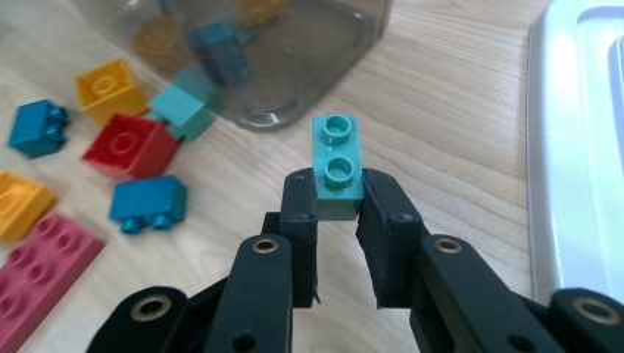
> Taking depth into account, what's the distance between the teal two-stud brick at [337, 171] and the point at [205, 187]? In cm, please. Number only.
9.2
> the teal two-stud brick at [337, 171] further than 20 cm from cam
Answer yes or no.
no
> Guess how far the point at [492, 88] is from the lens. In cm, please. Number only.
17.8
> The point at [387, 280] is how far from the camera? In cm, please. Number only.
7.8
